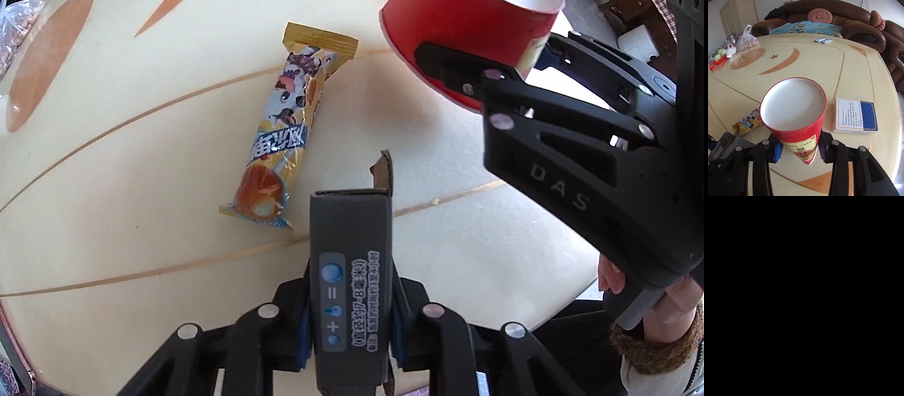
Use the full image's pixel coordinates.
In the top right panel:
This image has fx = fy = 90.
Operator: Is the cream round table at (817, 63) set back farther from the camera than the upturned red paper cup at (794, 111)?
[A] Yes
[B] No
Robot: [A] Yes
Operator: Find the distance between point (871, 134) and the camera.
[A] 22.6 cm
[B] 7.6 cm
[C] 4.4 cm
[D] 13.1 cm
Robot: [D] 13.1 cm
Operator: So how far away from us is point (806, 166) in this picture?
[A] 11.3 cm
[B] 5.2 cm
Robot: [A] 11.3 cm
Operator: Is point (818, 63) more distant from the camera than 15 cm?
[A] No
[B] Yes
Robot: [B] Yes
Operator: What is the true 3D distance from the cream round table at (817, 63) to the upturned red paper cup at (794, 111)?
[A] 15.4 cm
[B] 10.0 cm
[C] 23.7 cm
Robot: [C] 23.7 cm
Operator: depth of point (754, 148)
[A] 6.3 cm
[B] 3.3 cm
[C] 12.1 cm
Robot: [A] 6.3 cm
